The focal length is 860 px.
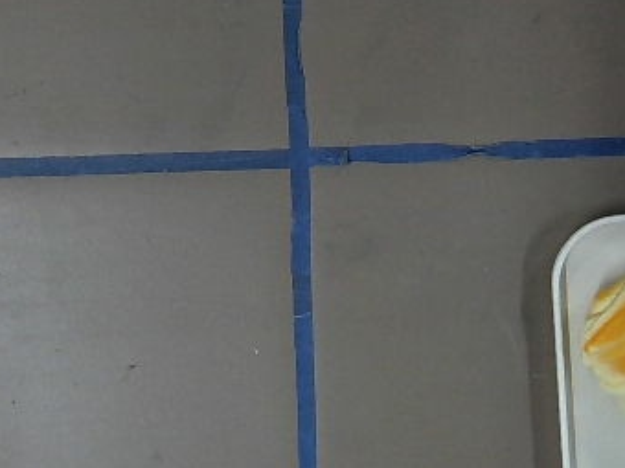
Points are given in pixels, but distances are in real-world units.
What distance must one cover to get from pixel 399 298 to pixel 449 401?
6.4 cm

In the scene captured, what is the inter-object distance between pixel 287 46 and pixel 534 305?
0.620 ft

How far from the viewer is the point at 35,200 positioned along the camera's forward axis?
1.464ft

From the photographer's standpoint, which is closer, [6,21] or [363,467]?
[6,21]

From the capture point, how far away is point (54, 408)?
0.46 m

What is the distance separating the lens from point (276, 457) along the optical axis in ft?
1.53

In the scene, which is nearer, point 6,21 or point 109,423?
point 6,21

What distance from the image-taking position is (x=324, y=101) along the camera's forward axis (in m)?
0.44

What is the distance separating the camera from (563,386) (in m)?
0.46

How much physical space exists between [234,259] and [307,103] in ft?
0.30

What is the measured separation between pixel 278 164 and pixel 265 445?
0.505 feet

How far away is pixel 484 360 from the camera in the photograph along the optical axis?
46.3 centimetres

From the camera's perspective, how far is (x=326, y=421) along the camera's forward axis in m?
0.47

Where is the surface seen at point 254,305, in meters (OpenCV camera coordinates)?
(-0.031, 0.038, 0.456)

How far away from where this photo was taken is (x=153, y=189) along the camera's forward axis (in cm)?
44.7

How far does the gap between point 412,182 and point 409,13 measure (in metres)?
0.09

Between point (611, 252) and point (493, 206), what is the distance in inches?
2.64

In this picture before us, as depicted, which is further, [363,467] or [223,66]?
[363,467]

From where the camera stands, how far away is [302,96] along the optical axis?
44.2 cm

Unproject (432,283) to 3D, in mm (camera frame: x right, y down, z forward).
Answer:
(64, 27, 456)

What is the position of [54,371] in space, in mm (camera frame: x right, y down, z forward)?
(-139, 74, 459)
